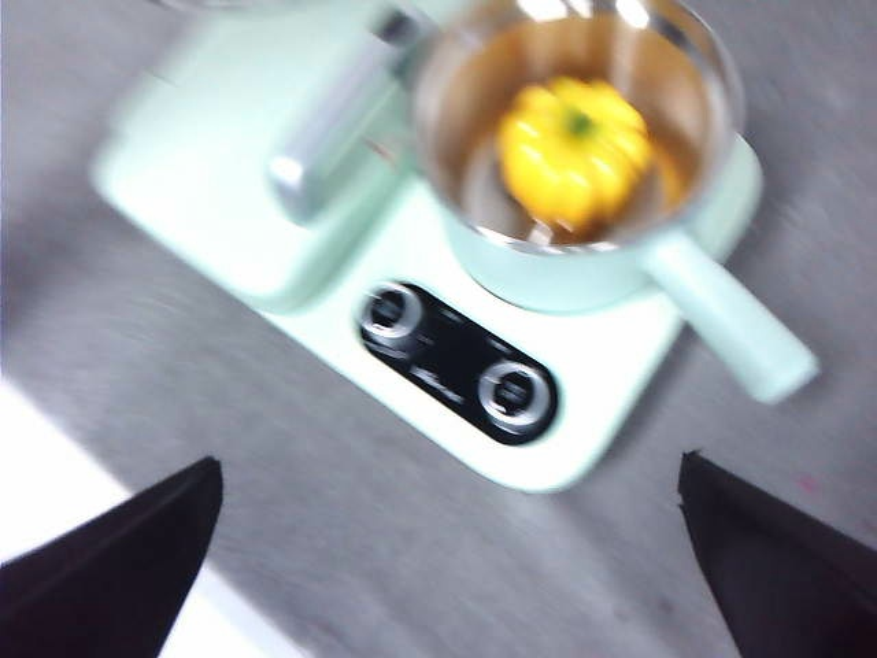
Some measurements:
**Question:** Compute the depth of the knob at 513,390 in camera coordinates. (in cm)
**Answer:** 33 centimeters

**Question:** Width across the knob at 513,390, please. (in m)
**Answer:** 0.04 meters

